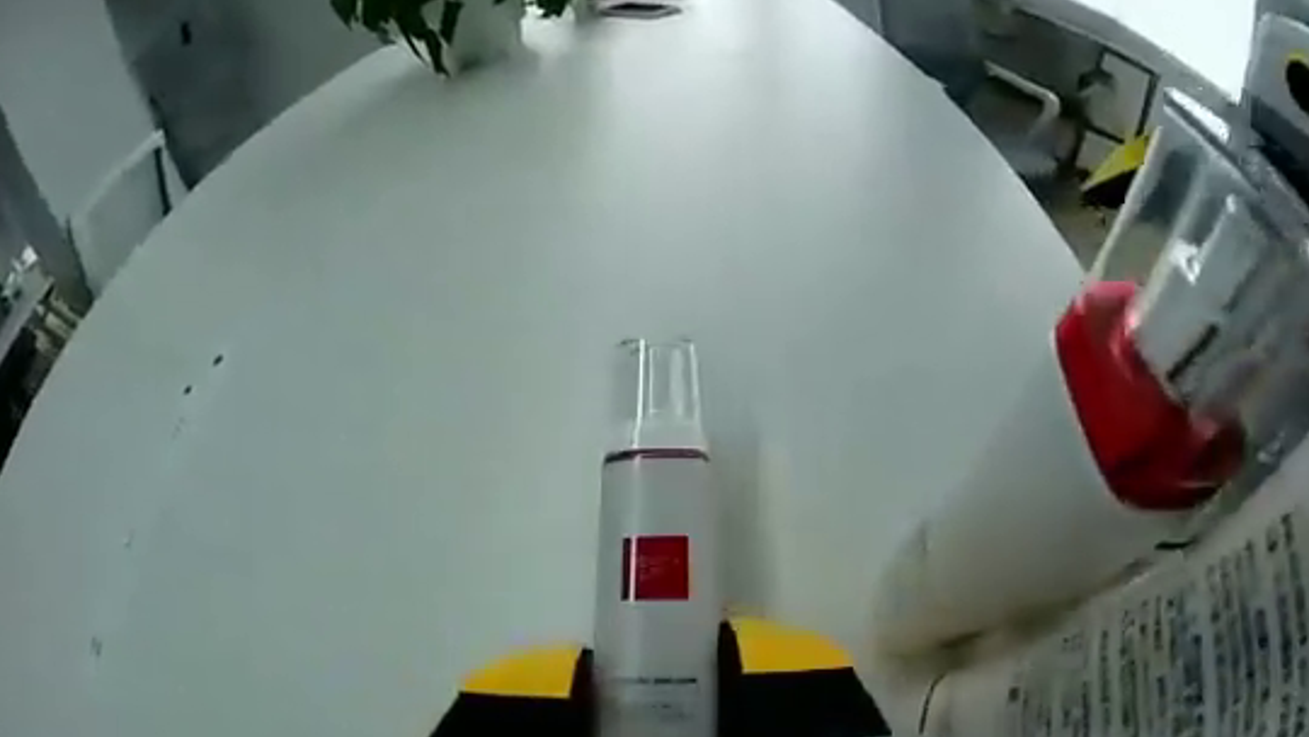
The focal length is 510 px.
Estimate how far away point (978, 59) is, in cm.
104.5
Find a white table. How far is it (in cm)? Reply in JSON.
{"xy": [452, 301], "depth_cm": 27.6}
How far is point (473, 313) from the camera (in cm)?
26.7
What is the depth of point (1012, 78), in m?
1.05
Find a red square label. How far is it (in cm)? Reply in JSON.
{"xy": [655, 592], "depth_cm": 10.3}
